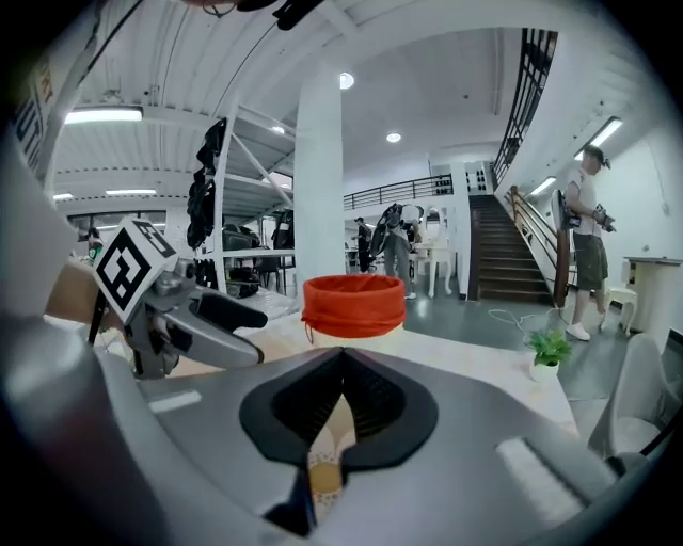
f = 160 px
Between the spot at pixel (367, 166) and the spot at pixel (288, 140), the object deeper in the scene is the spot at pixel (367, 166).
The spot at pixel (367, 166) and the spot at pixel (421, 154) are 2208 millimetres apart.
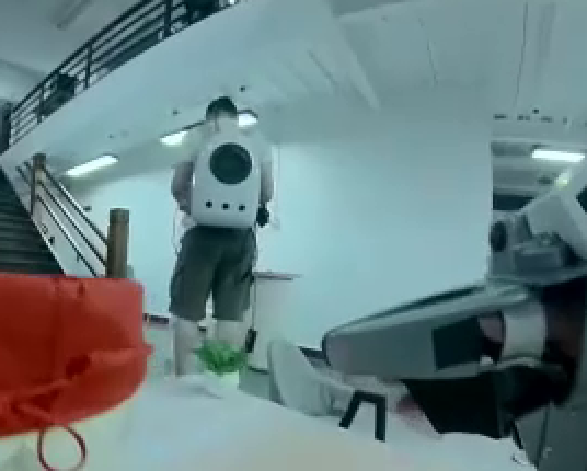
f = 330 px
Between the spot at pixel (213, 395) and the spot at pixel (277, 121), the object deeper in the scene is the spot at pixel (277, 121).
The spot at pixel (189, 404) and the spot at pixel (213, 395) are 61 millimetres apart.
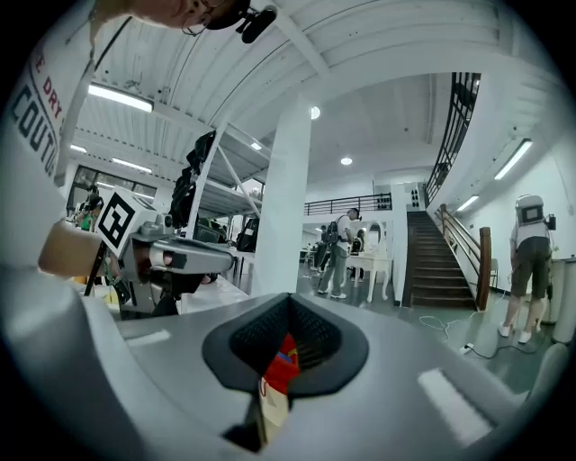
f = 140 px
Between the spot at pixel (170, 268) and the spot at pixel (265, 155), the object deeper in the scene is the spot at pixel (265, 155).
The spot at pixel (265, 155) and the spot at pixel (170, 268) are 1217 millimetres apart.
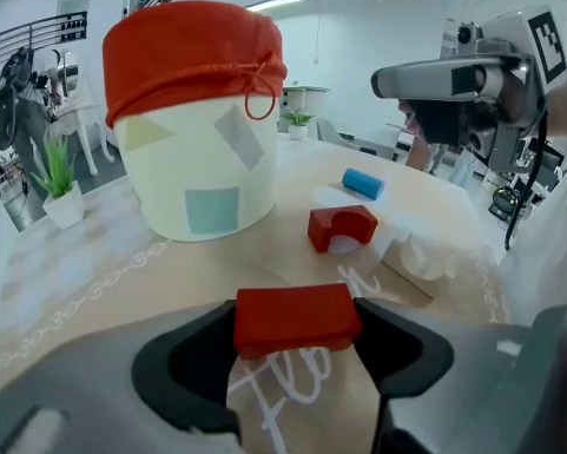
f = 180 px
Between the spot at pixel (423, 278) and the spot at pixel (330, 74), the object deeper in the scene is the spot at pixel (330, 74).
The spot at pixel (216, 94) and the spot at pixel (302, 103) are 2722 millimetres apart.
